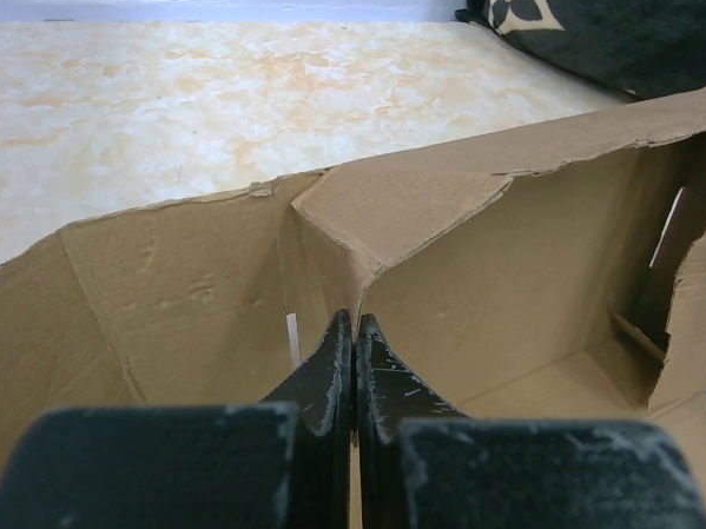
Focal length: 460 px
From the camera, how far is pixel (152,21)?
a. 50 centimeters
b. 73 centimeters
c. 34 centimeters
d. 23 centimeters
a
How long would a straight line from pixel (497,246) to pixel (329,66) be?
a. 68 centimeters
b. 35 centimeters
b
Could you tell me how far apart pixel (152,21) and pixel (389,239) really are?
a. 82 centimeters
b. 50 centimeters
c. 134 centimeters
b
Camera-to-pixel (329,66) range?
a. 23 centimeters
b. 33 centimeters
c. 49 centimeters
c
Ranking pixel (93,275) and pixel (534,325) by distance from the camera, which comes out farther?
a. pixel (93,275)
b. pixel (534,325)
b
